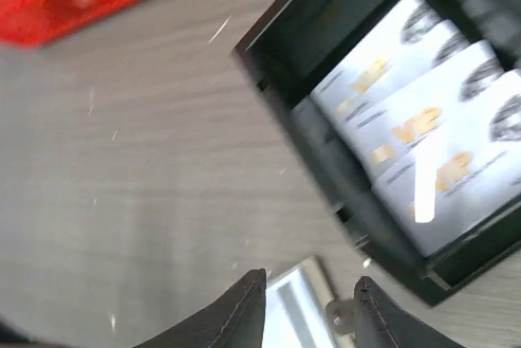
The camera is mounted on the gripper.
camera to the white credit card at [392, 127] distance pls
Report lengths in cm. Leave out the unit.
24.1

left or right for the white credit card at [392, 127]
right

